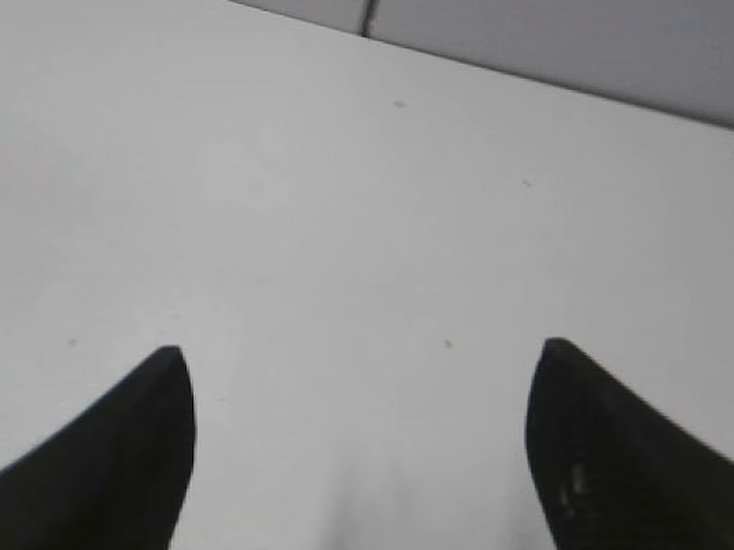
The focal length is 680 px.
1. What's the distance to the surface at x=217, y=53 from the camera position? Tell me briefly.
It's 330 millimeters away.
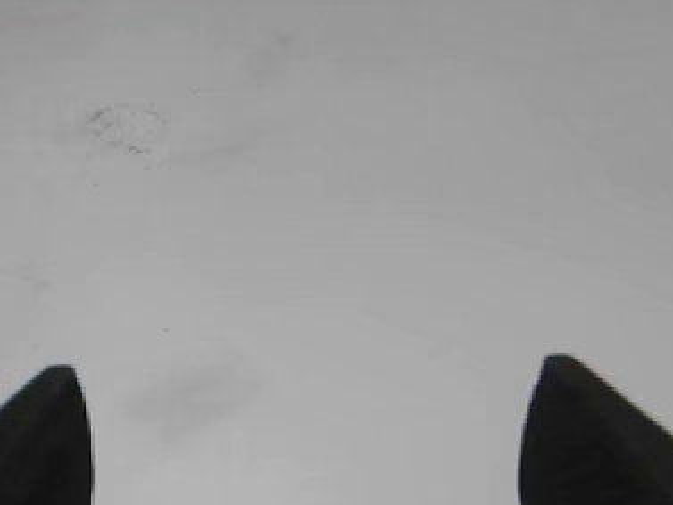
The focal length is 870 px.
2. What's the distance to the surface at x=24, y=282 from the camera position? Tell me briefly.
It's 429 millimeters away.
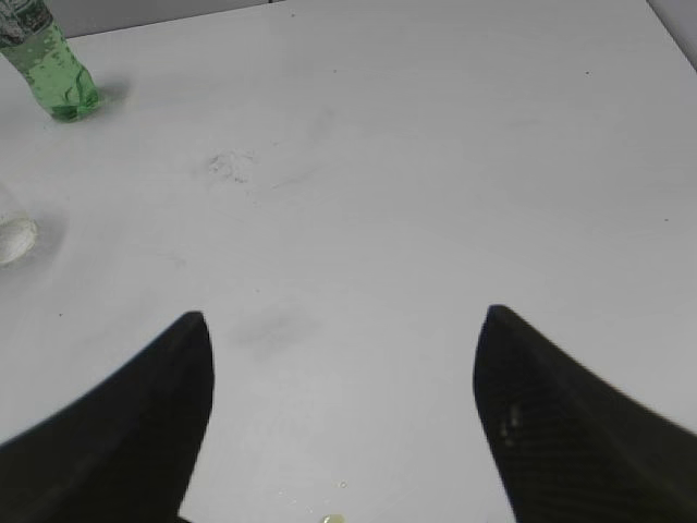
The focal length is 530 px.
3. What's the distance to the surface at x=450, y=48 from the camera position? Tell me briefly.
It's 540 millimeters away.
